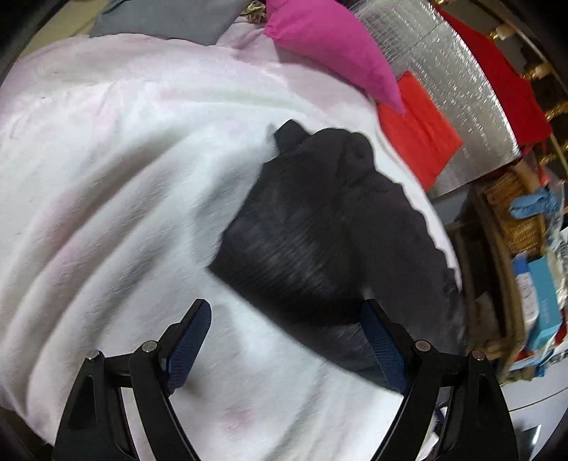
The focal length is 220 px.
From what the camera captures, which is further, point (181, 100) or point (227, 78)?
point (227, 78)

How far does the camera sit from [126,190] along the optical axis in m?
0.112

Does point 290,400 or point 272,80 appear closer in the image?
point 290,400

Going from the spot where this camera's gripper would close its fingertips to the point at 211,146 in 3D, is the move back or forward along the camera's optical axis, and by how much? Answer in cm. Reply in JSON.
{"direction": "forward", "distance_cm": 3.6}

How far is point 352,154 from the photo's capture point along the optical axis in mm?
211

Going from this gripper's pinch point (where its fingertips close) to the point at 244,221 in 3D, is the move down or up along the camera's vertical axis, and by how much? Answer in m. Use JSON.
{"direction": "up", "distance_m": 0.046}

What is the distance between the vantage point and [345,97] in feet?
1.284

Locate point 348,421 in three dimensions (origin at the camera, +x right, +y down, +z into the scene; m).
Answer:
(0.061, 0.170, 0.149)

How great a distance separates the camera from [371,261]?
14.1 centimetres

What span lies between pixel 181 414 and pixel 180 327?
0.066 m

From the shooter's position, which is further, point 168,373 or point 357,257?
point 357,257

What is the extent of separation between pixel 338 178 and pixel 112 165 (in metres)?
0.173

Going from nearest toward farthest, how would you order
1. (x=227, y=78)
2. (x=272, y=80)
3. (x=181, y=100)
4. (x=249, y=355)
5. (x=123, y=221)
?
1. (x=123, y=221)
2. (x=249, y=355)
3. (x=181, y=100)
4. (x=227, y=78)
5. (x=272, y=80)

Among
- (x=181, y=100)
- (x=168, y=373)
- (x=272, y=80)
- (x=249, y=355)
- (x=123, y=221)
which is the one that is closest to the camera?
(x=168, y=373)

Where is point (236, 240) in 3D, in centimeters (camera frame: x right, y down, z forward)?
(-2.5, -0.2, 11.2)

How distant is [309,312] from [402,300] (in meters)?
0.084

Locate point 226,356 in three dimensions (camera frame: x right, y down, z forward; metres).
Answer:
(-0.035, 0.070, 0.118)

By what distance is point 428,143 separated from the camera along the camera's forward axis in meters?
0.640

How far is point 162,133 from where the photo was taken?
0.140 meters

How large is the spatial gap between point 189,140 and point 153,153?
0.115 feet

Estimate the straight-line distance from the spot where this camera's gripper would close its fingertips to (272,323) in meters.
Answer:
0.024

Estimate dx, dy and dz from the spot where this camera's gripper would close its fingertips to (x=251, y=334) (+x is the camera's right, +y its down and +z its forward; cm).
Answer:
(-2.1, 2.6, 0.3)

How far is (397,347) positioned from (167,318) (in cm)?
11.7

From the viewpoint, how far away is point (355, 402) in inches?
6.35

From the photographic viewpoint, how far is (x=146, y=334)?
9.5cm

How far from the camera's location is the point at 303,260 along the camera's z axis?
0.114 m

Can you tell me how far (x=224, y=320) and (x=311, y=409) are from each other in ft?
0.335
